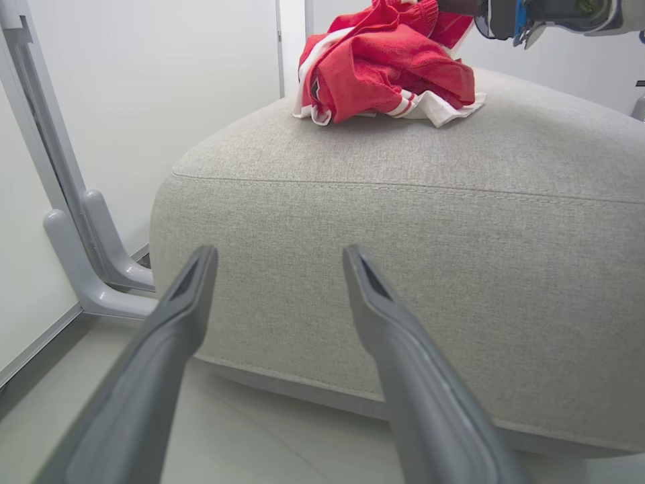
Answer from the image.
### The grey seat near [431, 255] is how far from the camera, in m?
0.257 meters.

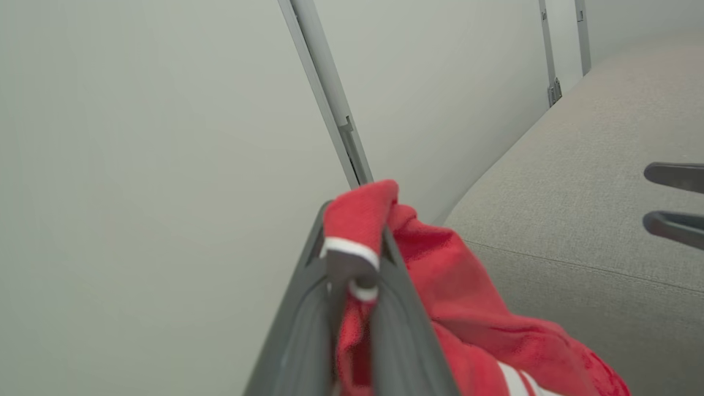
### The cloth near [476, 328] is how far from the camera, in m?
0.114 meters.

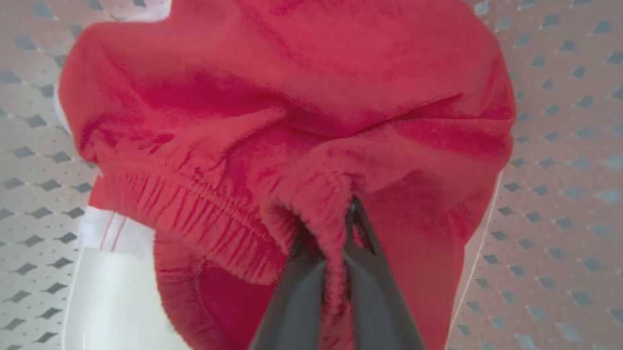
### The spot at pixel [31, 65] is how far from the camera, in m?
0.133 meters.

